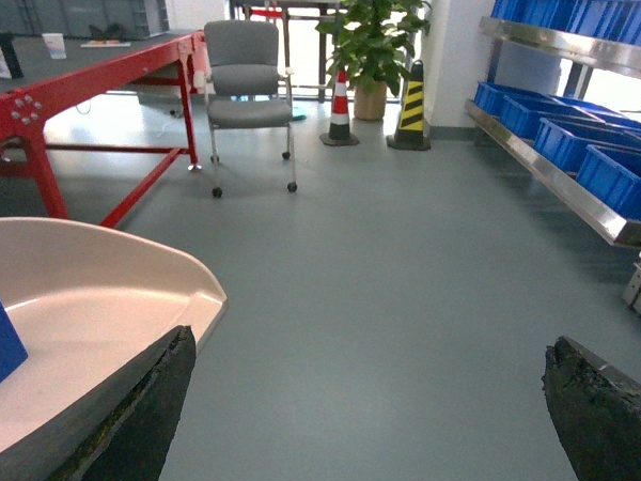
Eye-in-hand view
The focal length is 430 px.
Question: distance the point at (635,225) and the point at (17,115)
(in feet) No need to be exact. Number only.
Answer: 7

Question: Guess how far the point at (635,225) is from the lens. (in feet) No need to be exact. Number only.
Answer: 5

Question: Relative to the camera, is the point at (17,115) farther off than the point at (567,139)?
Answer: no

